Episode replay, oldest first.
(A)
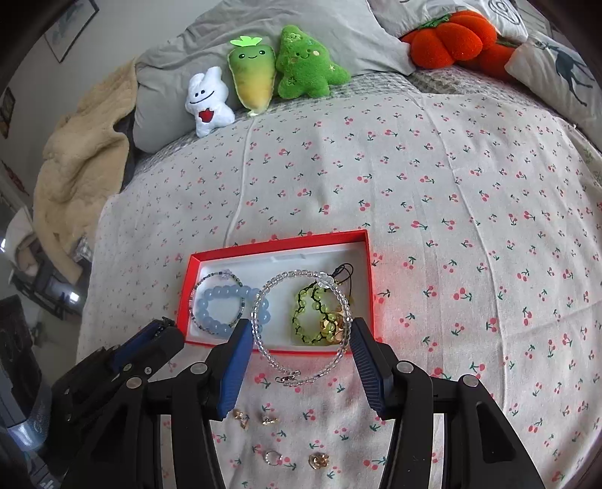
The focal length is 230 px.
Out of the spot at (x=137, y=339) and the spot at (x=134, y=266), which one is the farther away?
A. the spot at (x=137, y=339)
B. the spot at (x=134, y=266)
B
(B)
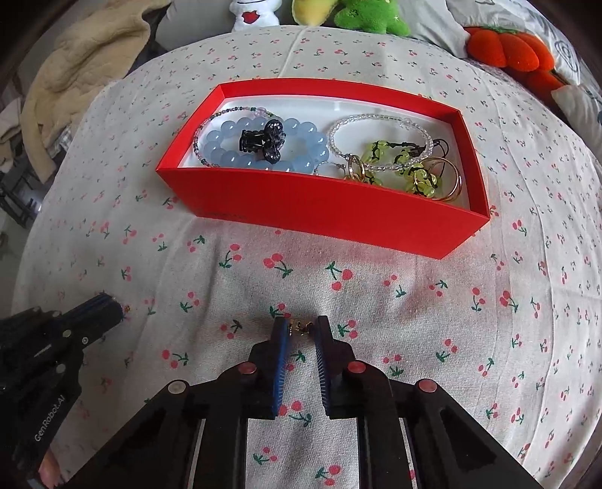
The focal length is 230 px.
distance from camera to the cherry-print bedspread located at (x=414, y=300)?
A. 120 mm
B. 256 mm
A
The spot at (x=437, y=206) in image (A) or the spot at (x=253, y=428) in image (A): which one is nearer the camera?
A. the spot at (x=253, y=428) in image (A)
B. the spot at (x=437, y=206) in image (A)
A
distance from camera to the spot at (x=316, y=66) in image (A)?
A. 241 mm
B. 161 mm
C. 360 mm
C
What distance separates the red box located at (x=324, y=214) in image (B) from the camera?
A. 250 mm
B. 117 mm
B
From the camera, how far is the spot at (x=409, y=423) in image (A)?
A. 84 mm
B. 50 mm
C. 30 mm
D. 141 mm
B
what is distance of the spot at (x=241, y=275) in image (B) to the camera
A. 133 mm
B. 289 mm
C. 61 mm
A
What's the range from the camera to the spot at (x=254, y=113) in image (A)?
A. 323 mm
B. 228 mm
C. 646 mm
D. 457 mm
D
